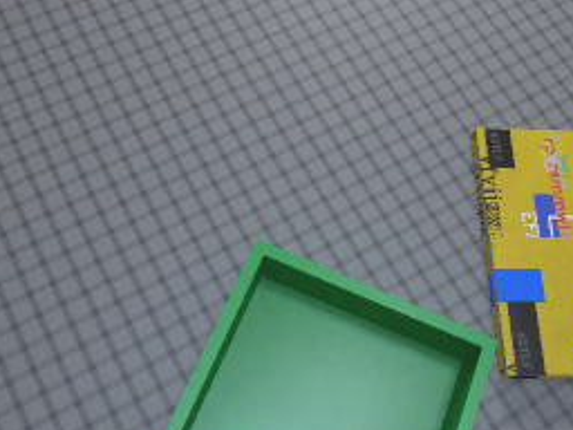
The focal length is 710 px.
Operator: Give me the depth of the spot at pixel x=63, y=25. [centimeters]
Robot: approx. 46.0 centimeters
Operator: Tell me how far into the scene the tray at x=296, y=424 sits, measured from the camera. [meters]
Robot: approx. 0.369 meters
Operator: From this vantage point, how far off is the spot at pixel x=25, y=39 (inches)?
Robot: approx. 17.9 inches
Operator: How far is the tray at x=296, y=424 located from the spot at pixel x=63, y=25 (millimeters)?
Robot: approx. 288 millimeters
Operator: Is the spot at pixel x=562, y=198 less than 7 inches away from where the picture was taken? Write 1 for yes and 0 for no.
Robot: 0
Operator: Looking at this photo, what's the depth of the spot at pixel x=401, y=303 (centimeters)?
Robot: approx. 36.1 centimeters
